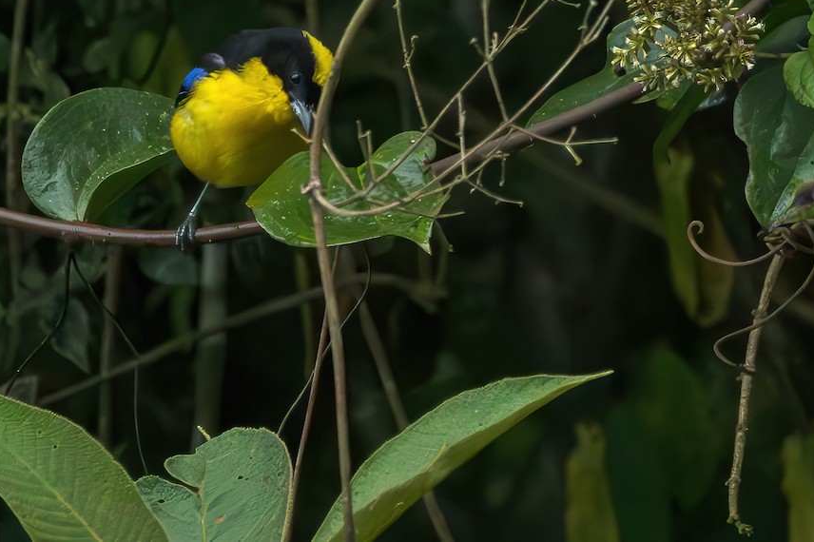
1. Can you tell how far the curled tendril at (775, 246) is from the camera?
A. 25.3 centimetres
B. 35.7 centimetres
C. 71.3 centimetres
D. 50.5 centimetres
C
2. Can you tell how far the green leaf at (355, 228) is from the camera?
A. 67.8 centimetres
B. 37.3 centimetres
A
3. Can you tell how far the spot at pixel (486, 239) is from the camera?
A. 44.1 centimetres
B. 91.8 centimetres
B
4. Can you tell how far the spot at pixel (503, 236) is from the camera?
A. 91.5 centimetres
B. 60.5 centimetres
A
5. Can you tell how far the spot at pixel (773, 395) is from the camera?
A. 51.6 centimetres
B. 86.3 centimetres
B
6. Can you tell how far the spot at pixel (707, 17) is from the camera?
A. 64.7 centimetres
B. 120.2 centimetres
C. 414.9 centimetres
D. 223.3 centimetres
A
